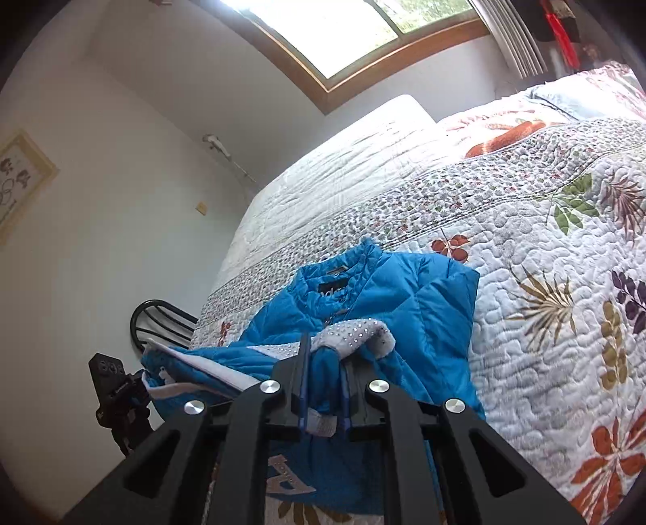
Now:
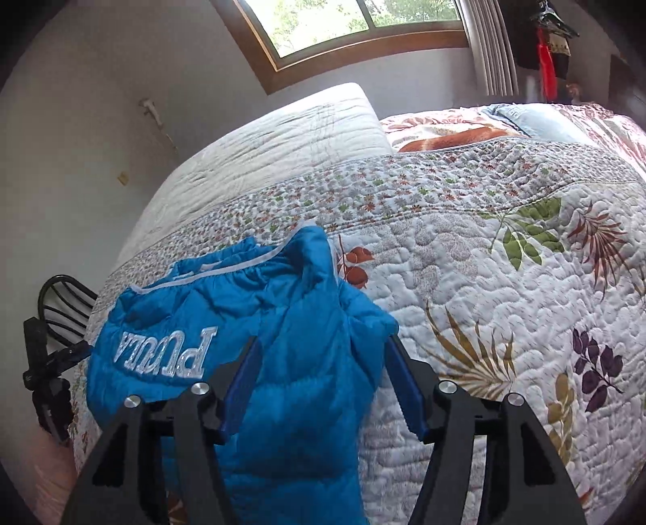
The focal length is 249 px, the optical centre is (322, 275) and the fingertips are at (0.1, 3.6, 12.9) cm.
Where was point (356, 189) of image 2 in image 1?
[444, 193]
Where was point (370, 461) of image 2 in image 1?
[489, 377]
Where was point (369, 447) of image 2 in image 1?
[487, 367]
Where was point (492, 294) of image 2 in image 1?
[551, 253]
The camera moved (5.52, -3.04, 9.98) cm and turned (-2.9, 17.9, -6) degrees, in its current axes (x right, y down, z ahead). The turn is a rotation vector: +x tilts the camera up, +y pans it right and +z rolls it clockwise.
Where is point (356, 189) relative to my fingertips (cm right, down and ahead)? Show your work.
In image 1: (444, 193)
Lens distortion: too large to triangulate
Depth ≈ 31.0 cm
Right of the camera ≈ 4.4 cm
Down from the camera ≈ -11.3 cm
Offset = (right, down, depth) - fingertips = (4.4, -11.3, 31.0) - (0.1, 3.6, 12.9) = (4.3, -14.9, 18.1) cm
Between the fingers? no
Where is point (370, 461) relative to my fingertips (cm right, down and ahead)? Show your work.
In image 1: (489, 377)
Lens distortion: too large to triangulate
Depth ≈ 14.3 cm
Right of the camera ≈ 3.5 cm
Down from the camera ≈ 13.8 cm
Offset = (right, down, depth) - fingertips = (3.5, 13.8, 14.3) - (0.1, 3.6, 12.9) = (3.4, 10.2, 1.4) cm
Between the fingers? no
